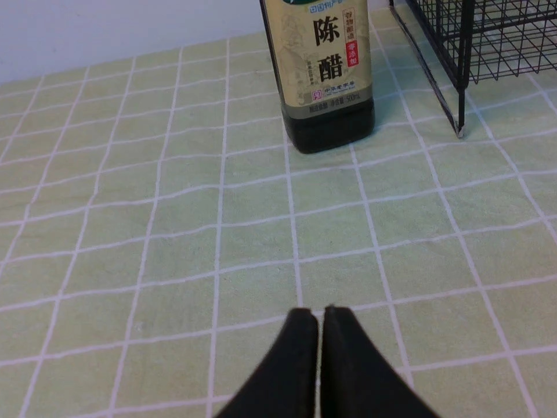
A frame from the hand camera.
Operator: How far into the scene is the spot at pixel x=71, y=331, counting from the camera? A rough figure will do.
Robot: 30 centimetres
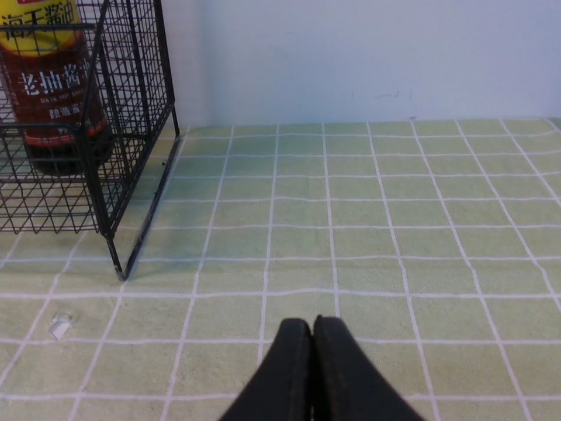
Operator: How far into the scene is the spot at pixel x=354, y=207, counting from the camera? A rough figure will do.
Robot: 44 centimetres
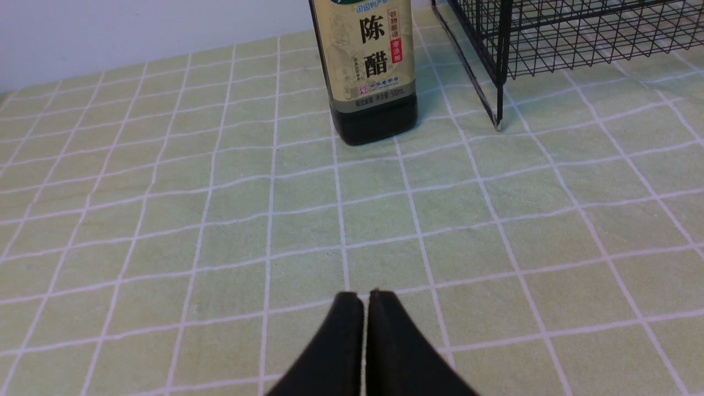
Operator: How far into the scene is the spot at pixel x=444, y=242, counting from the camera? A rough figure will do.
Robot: 31 centimetres
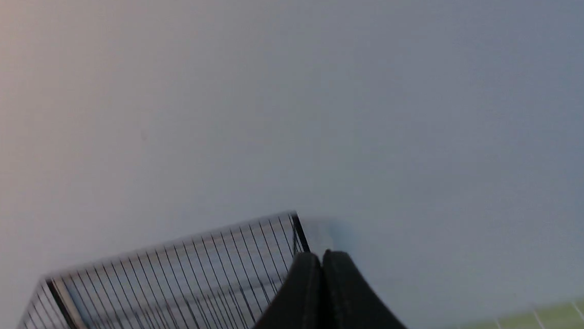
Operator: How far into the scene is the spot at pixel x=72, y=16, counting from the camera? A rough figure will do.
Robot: 52 centimetres
